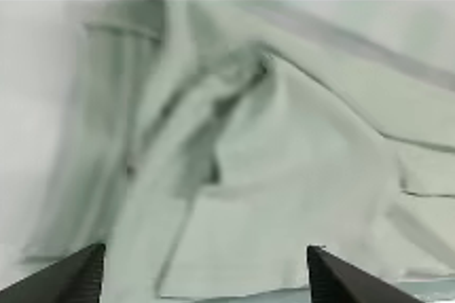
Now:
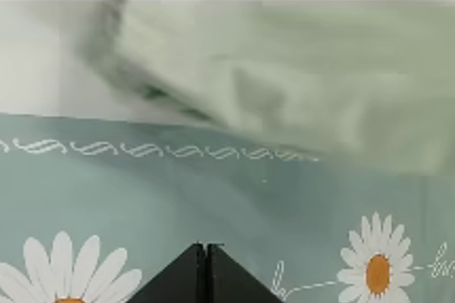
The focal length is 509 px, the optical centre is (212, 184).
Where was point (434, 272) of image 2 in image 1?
out of view
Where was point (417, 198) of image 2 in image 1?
out of view
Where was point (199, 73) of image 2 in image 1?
[355, 250]
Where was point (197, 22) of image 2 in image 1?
[368, 209]
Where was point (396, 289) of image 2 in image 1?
out of view
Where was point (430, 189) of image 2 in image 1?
out of view
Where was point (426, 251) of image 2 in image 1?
out of view
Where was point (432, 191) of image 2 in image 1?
out of view
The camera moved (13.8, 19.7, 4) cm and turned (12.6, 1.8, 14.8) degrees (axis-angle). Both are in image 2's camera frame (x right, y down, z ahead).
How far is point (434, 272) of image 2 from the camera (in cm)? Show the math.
Match in image 1: out of view, so can't triangulate
Depth by eye ≈ 54.6 cm
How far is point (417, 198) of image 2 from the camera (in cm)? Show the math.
Match in image 1: out of view, so can't triangulate
Depth by eye ≈ 53.1 cm
